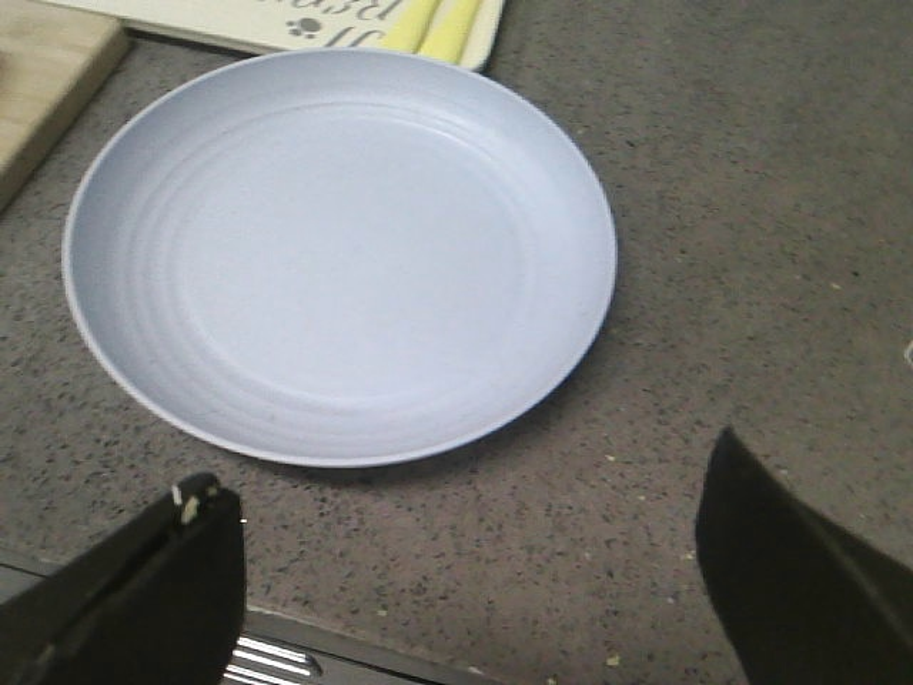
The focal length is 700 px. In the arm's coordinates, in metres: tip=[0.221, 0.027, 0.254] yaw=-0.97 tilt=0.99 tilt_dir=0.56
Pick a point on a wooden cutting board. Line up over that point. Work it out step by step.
Wooden cutting board: at (59, 53)
Going straight down, the gripper lands at: (444, 677)
Offset right in the image ≈ -0.199 m
Offset up in the image ≈ 0.285 m
Image right, in the arm's axes = (cos(yaw), sin(yaw)) = (cos(-0.97), sin(-0.97)) = (0.565, -0.825)
Image up, in the arm's axes = (-sin(yaw), cos(yaw)) = (0.825, 0.565)
Move = offset right * image right + offset up * image up = -0.199 * (0.565, -0.825) + 0.285 * (0.825, 0.565) = (0.123, 0.325) m
Goal = tip + move = (0.221, 0.027) + (0.123, 0.325) = (0.344, 0.352) m
Distance to move = sqrt(0.123^2 + 0.325^2) = 0.347 m
Already lined up (within 0.02 m)? 0.347 >= 0.02, so no
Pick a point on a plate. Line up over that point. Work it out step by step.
Plate: at (340, 256)
Going straight down, the gripper lands at: (444, 677)
Offset right in the image ≈ -0.048 m
Offset up in the image ≈ 0.171 m
Image right, in the arm's axes = (cos(yaw), sin(yaw)) = (cos(-0.97), sin(-0.97)) = (0.565, -0.825)
Image up, in the arm's axes = (-sin(yaw), cos(yaw)) = (0.825, 0.565)
Move = offset right * image right + offset up * image up = -0.048 * (0.565, -0.825) + 0.171 * (0.825, 0.565) = (0.114, 0.136) m
Goal = tip + move = (0.221, 0.027) + (0.114, 0.136) = (0.335, 0.163) m
Distance to move = sqrt(0.114^2 + 0.136^2) = 0.177 m
Already lined up (within 0.02 m)? 0.177 >= 0.02, so no
